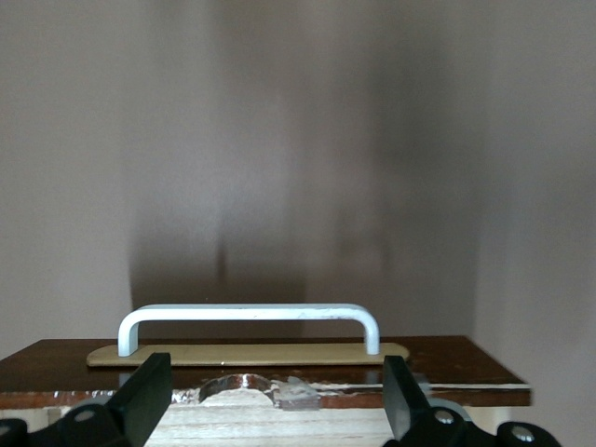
State the lateral offset of the white U-shaped bar handle with respect to the gripper tips.
a. 86 millimetres to the right b. 86 millimetres to the left

b

Would the gripper still be short of the white U-shaped bar handle after advancing 30 millimetres in the direction it points?
a. No b. Yes

b

